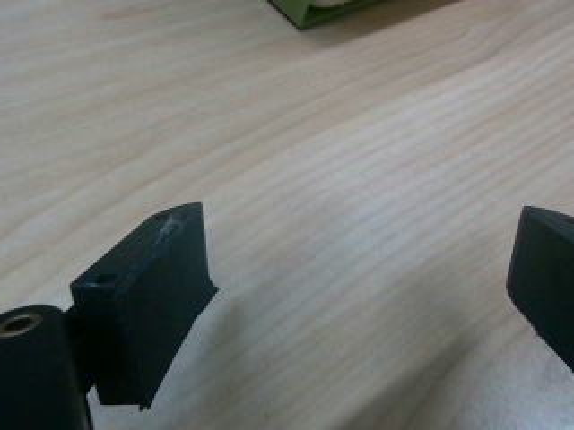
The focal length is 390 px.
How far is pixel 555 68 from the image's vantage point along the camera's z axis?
168 mm

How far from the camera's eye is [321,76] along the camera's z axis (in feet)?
0.548

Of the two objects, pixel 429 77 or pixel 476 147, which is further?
pixel 429 77

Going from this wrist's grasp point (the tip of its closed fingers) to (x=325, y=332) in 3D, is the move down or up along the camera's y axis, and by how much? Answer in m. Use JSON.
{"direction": "down", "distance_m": 0.025}

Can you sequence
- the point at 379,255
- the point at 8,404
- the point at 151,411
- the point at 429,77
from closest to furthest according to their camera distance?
the point at 8,404, the point at 151,411, the point at 379,255, the point at 429,77

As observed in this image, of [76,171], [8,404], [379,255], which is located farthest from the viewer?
[76,171]

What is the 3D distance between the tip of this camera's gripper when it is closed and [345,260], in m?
0.010

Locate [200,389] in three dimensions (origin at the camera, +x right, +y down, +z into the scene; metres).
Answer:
(-0.022, 0.045, 0.102)

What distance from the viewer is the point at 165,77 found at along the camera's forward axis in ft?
0.552

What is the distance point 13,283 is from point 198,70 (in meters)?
0.105

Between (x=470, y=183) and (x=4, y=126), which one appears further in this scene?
(x=4, y=126)

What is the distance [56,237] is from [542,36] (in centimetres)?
22.7

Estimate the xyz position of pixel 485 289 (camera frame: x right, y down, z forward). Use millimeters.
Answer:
(60, 23, 112)

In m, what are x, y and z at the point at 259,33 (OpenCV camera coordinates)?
(-0.013, -0.086, 0.185)

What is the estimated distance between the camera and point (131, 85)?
166 millimetres

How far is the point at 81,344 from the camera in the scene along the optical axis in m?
0.068

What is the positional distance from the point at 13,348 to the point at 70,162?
3.91 inches

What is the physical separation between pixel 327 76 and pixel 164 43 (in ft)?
0.249

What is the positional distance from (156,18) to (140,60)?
0.032m

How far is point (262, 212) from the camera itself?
5.12 inches

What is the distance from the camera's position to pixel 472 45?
178mm

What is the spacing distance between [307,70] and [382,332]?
11.6cm

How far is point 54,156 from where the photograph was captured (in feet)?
0.477

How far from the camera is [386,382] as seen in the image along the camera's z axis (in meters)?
0.100

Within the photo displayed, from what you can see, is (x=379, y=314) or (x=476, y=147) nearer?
(x=379, y=314)

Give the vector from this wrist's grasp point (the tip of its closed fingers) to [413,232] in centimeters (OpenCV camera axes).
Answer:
(2.1, -0.2, 1.2)

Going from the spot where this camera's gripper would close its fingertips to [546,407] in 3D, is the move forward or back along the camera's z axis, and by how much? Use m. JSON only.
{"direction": "back", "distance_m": 0.018}
